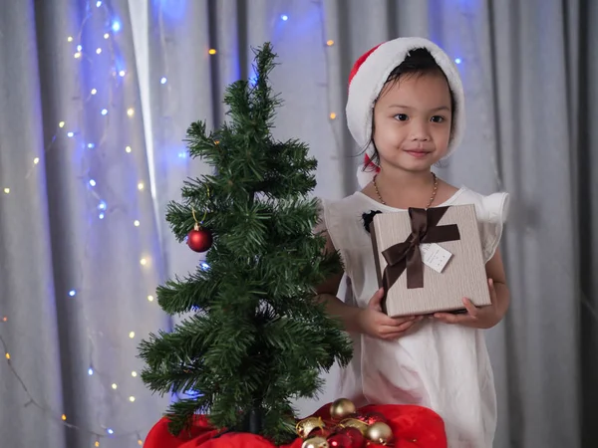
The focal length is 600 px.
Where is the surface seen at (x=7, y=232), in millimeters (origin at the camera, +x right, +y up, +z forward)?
(-913, -27, 1894)

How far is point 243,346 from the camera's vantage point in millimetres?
792

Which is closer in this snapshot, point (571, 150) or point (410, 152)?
point (410, 152)

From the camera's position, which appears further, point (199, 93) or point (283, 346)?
point (199, 93)

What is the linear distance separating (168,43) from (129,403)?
1168 mm

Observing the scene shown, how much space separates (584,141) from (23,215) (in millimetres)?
2023

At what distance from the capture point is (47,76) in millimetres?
1928

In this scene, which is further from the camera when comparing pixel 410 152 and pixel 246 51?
pixel 246 51

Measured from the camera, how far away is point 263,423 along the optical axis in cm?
86

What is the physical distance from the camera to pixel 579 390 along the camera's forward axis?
7.39 ft

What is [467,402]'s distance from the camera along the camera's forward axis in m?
1.13

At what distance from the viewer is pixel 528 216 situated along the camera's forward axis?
7.34 feet

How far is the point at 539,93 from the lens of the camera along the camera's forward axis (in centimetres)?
221

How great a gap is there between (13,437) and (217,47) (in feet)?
4.63

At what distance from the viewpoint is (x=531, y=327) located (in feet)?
7.38

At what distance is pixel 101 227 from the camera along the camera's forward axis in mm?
1948

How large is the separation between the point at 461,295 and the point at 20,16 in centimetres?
160

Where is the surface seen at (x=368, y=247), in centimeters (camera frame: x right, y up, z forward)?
(14, -5, 120)

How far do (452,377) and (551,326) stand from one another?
130 centimetres

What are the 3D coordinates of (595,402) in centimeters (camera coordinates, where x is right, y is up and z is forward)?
(114, -69, 233)

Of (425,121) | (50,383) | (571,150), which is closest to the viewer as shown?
(425,121)

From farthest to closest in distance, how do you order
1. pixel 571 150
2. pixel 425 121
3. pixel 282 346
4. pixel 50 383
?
1. pixel 571 150
2. pixel 50 383
3. pixel 425 121
4. pixel 282 346

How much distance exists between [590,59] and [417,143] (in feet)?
4.89
